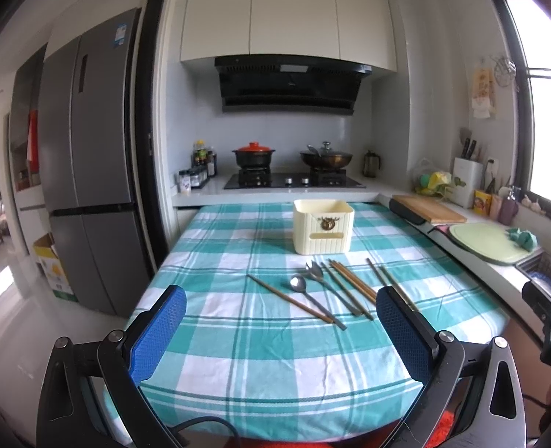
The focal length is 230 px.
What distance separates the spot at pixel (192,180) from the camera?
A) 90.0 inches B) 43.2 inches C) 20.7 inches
B)
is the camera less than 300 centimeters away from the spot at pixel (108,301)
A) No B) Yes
B)
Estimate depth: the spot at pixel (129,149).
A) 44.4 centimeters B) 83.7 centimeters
B)
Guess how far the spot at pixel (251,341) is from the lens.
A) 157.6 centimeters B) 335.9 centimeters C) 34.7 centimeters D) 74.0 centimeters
C)
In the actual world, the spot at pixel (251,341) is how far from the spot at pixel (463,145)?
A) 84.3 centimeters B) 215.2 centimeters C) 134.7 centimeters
C)
